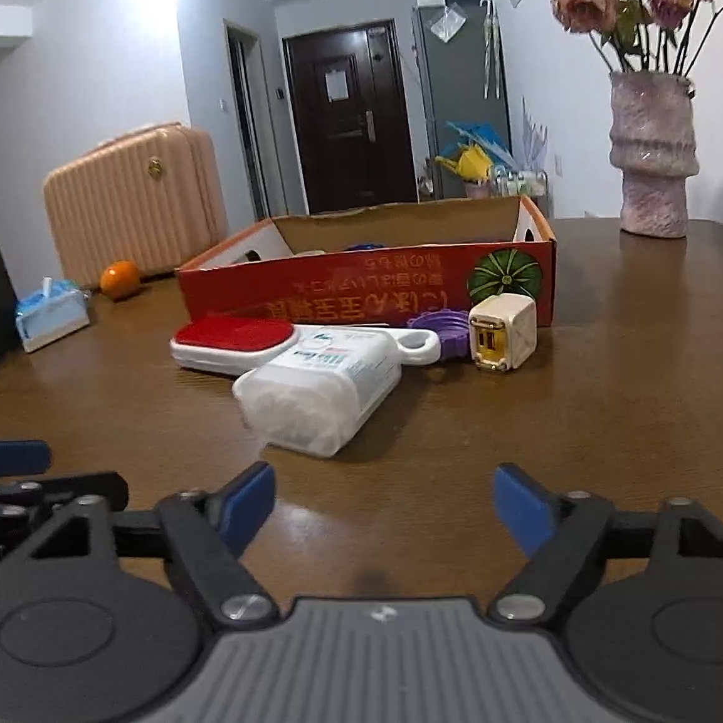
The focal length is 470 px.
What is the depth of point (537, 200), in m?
2.002
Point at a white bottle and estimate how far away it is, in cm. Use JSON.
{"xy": [306, 401], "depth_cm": 24.4}
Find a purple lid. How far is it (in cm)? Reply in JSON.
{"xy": [452, 328], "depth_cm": 33.7}
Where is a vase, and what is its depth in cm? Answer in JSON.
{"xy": [651, 104], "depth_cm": 48.0}
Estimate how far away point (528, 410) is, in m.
0.268
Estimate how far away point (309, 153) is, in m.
4.634
